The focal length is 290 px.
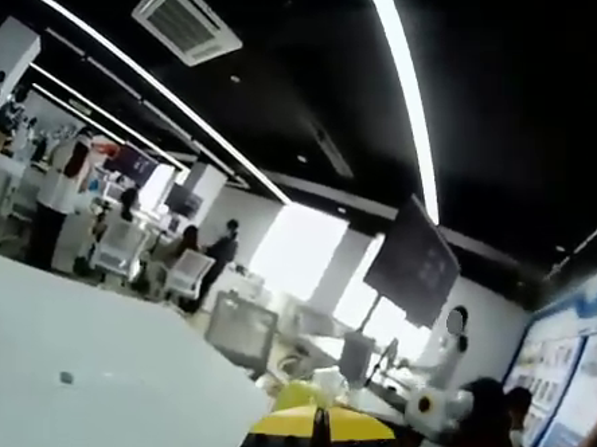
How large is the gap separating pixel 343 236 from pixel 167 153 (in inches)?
192.86

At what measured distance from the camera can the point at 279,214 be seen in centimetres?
609.6

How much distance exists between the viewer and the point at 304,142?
4046mm

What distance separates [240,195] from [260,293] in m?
2.992

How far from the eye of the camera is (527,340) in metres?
2.769

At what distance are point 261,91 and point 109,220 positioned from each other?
2.214 meters

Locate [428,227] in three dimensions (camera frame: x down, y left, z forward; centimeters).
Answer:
(0.3, -48.0, 98.6)

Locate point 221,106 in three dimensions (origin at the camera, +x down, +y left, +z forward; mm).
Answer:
(-1805, 1178, 3969)

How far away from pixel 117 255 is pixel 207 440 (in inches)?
95.67

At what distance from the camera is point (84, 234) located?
7.782 feet

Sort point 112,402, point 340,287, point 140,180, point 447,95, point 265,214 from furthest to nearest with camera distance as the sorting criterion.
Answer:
1. point 265,214
2. point 340,287
3. point 140,180
4. point 447,95
5. point 112,402

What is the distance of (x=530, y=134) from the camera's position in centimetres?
161.5

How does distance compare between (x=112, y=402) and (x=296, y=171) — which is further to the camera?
(x=296, y=171)

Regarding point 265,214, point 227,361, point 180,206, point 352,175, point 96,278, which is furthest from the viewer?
point 265,214

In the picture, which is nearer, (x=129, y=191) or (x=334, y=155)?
(x=129, y=191)

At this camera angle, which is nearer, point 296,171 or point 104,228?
point 104,228

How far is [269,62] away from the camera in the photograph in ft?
8.548

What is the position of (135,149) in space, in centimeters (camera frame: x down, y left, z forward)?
(-91.6, 185.5, 280.0)

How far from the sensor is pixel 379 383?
66.84 inches

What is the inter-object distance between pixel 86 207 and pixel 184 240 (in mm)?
1263

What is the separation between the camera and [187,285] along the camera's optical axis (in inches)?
121.49

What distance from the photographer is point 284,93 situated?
10.045 feet

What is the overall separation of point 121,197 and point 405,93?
8.734ft
